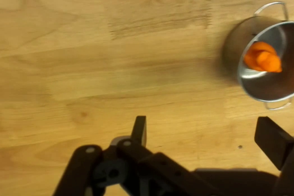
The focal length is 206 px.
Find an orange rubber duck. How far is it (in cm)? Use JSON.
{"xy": [264, 58], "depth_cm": 24.5}
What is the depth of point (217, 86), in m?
0.32
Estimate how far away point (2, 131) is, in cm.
34.5
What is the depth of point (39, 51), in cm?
28.2
